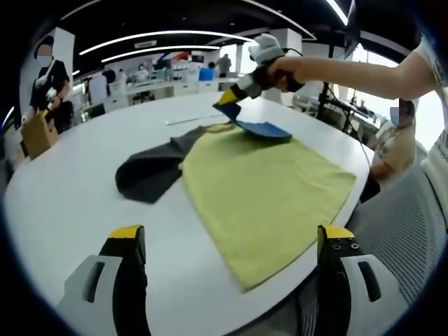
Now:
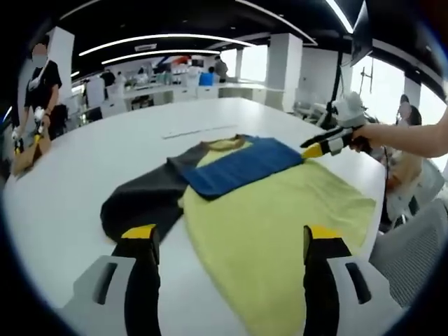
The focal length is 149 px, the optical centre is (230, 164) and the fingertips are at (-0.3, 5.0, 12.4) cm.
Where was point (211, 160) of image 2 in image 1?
[207, 139]
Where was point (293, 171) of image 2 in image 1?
[279, 147]
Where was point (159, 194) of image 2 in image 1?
[164, 160]
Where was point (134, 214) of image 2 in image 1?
[143, 177]
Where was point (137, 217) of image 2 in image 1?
[145, 179]
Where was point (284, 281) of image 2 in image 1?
[268, 234]
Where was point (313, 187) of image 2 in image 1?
[295, 159]
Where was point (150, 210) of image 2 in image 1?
[156, 173]
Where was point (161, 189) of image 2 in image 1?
[166, 156]
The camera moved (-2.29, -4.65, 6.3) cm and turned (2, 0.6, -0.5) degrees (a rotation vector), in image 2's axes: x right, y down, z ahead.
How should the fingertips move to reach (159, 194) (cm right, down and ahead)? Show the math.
Match in image 1: (164, 160)
Lens distortion: too large to triangulate
Depth ≈ 21.4 cm
Right of the camera ≈ -11.2 cm
Down from the camera ≈ 4.8 cm
From the fingertips = (right, down, depth) - fingertips = (-11.2, 4.8, 21.4) - (-0.3, 5.0, 12.4) = (-10.9, -0.2, 9.0) cm
Would closing now pinch that exact spot? no
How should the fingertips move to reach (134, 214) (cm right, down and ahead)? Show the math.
Match in image 1: (143, 177)
Lens distortion: too large to triangulate
Depth ≈ 18.6 cm
Right of the camera ≈ -14.8 cm
Down from the camera ≈ 7.7 cm
From the fingertips = (right, down, depth) - fingertips = (-14.8, 7.7, 18.6) - (-0.3, 5.0, 12.4) = (-14.5, 2.7, 6.2) cm
Would closing now pinch that exact spot? no
